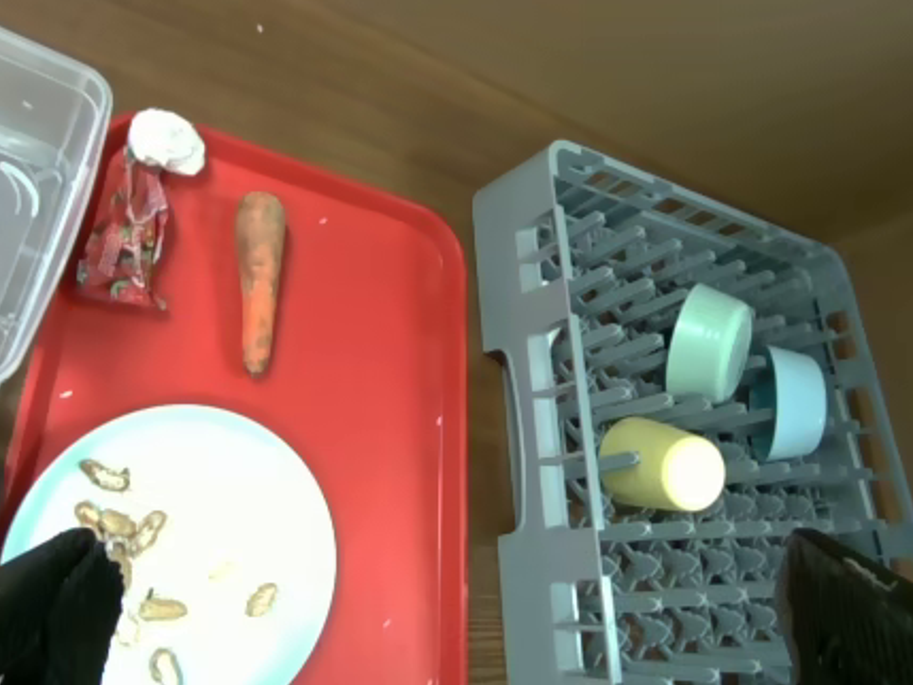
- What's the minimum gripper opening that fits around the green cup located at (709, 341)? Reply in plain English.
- Best guess: 7.2 centimeters.
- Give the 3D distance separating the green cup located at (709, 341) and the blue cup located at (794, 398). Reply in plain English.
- ~10.9 centimeters
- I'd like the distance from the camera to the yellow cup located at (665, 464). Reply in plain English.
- It's 51.8 centimeters away.
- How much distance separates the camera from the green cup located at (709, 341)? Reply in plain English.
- Roughly 61.0 centimeters from the viewpoint.
